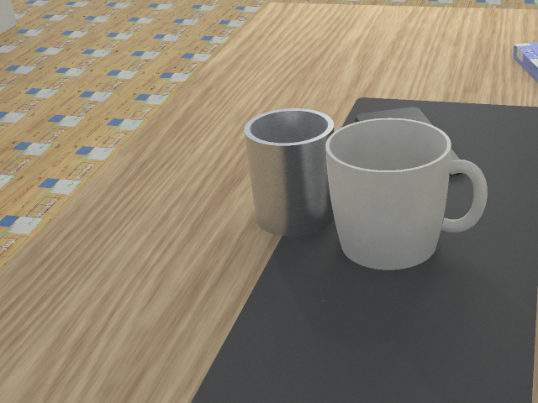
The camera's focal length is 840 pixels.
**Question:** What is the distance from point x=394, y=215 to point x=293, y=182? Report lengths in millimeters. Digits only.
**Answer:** 95

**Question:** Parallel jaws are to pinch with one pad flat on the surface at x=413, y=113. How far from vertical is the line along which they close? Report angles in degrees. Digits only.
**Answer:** 0

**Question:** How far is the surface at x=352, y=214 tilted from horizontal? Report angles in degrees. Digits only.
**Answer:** 85

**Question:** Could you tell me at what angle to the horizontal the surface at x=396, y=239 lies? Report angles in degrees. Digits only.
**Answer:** 83

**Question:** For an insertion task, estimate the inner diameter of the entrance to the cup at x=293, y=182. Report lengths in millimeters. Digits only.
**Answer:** 62

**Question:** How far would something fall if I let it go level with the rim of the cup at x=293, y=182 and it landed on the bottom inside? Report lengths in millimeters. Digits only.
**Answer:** 76

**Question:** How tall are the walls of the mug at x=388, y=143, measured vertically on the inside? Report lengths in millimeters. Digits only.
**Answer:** 82

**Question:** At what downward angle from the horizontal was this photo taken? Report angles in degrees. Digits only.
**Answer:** 29

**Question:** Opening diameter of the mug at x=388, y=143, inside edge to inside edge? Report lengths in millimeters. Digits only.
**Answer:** 87

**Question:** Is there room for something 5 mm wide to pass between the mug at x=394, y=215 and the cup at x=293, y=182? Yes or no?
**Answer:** Yes

